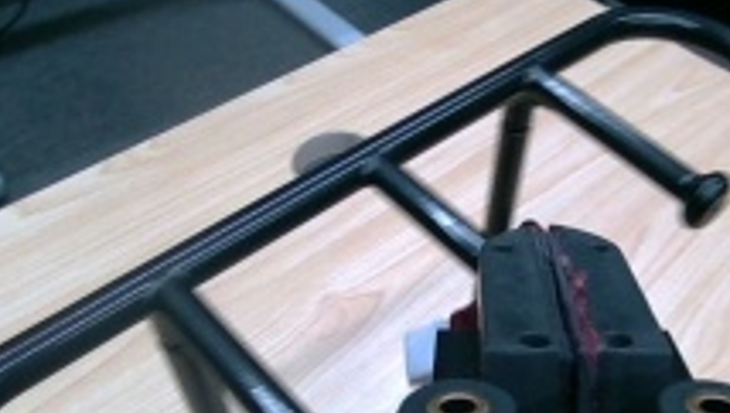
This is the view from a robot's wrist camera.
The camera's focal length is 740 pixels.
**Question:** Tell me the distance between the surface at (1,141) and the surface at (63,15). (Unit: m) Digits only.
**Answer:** 0.42

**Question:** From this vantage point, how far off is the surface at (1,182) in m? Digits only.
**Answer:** 1.36

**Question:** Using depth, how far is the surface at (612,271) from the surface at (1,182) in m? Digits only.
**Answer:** 1.42

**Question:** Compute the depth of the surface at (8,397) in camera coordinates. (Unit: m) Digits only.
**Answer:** 0.11

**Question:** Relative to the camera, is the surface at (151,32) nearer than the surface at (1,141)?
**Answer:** no

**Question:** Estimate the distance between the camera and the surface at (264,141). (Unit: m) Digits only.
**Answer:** 0.44

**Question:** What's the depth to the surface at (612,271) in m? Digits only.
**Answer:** 0.09

